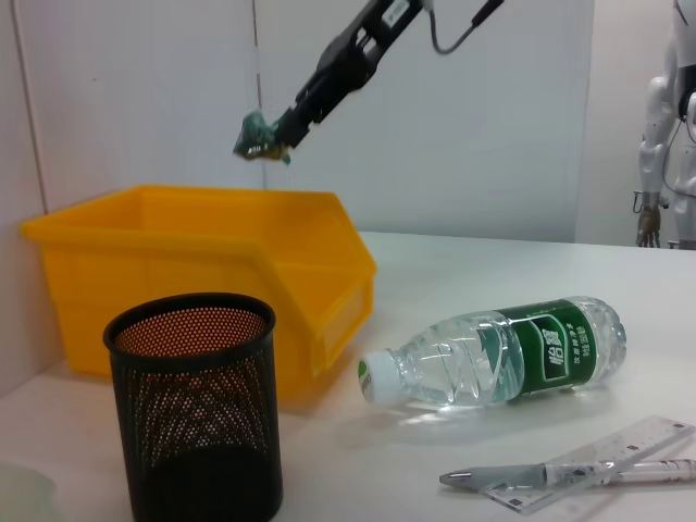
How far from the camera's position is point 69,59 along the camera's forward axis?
51.8 cm

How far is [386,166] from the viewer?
0.846 metres

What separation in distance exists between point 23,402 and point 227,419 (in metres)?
0.230

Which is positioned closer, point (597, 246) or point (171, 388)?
point (171, 388)

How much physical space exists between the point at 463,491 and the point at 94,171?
389 mm

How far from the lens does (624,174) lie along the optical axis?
87.74 inches

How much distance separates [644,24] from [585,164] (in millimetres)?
462

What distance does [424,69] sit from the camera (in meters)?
0.797

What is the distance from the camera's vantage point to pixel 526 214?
0.823 meters

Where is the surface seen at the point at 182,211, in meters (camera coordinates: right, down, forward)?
(-0.135, -0.045, 0.567)

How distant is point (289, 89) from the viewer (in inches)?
33.21

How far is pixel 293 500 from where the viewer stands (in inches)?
14.12

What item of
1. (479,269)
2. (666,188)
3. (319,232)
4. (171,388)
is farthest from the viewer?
(666,188)

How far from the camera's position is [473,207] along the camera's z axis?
2.739ft

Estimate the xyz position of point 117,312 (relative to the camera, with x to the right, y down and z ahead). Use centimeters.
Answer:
(-15.6, 3.4, 46.8)

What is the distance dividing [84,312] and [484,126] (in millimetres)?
521

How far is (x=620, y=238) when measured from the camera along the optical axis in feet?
7.520

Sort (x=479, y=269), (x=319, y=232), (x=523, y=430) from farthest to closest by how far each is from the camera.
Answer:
(x=479, y=269) > (x=319, y=232) > (x=523, y=430)

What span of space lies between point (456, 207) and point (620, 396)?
42.2 centimetres

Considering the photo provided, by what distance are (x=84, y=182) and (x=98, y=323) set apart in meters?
0.133

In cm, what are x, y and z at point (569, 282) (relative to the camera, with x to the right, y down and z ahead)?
(22.8, 1.8, 66.4)

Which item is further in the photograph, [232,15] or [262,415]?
[232,15]

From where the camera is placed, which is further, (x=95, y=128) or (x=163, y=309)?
(x=95, y=128)
